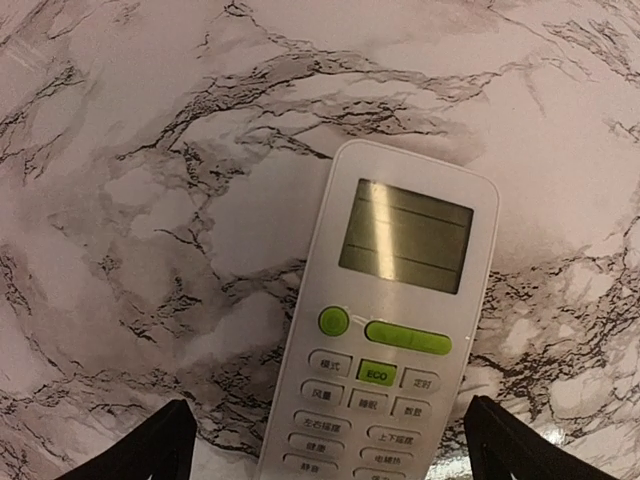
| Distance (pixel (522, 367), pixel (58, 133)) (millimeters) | 221 |
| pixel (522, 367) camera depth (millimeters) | 108 |
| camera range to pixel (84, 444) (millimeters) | 106 |
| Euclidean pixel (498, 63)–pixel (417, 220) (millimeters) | 86 |
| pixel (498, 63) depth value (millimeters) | 116 |
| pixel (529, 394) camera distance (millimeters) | 107 |
